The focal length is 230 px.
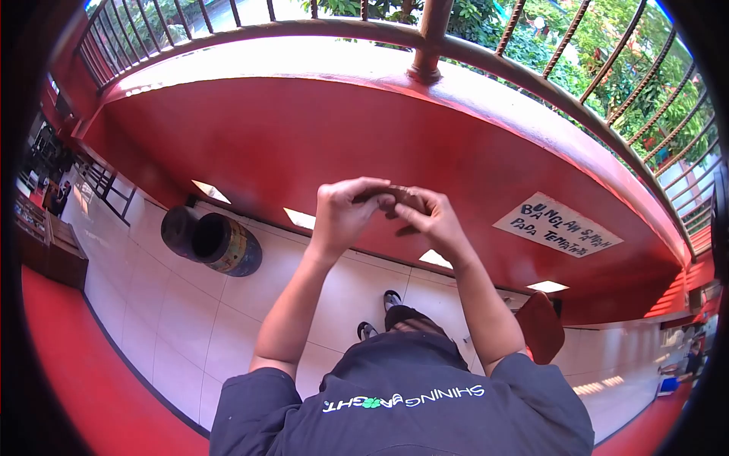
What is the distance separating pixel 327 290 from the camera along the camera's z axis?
1407mm

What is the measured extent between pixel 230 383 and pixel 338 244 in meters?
0.288

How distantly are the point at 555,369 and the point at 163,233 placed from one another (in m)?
1.763

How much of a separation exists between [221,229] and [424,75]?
3.644 ft

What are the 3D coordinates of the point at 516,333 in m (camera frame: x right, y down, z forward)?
(0.236, 0.177, 0.304)

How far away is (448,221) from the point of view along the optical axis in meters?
0.324

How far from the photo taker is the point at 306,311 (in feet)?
1.125

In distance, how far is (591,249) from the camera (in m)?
0.585

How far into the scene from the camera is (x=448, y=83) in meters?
0.372

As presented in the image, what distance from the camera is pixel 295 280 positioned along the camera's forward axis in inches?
12.79

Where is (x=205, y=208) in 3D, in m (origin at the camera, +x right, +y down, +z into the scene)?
(-1.366, -0.149, 1.540)

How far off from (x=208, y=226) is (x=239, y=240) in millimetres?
196

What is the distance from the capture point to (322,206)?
0.312 meters

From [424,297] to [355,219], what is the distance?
126.9cm

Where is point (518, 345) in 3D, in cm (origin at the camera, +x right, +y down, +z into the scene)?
(24.8, 20.4, 30.3)

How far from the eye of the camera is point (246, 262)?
3.964 feet

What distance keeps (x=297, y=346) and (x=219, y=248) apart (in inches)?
36.55

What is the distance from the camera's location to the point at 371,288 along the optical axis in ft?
4.641
